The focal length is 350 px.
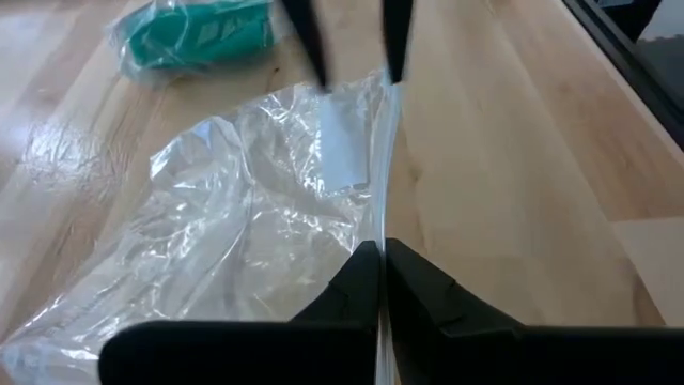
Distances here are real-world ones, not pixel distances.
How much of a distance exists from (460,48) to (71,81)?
0.319 metres

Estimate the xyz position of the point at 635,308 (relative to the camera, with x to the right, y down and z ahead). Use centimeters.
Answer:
(11.9, 4.6, 14.0)

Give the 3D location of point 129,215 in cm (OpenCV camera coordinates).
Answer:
(-12.4, 1.2, 19.8)

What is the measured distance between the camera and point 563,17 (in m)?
0.259

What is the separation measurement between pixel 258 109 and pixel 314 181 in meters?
0.079

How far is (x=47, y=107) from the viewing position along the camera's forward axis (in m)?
0.273

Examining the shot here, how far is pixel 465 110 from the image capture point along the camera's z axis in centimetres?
21.6

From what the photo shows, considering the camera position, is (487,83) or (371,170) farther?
(487,83)

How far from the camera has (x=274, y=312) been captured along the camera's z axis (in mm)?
154

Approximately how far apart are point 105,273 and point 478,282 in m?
0.185

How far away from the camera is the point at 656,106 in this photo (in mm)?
197

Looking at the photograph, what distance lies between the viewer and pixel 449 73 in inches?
9.40

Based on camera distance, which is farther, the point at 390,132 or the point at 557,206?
the point at 390,132

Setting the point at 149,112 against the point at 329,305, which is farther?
the point at 149,112

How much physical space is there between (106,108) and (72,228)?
109mm

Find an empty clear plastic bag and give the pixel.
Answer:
[257, 203]

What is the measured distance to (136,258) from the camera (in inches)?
7.08

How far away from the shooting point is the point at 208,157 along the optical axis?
21.4 cm
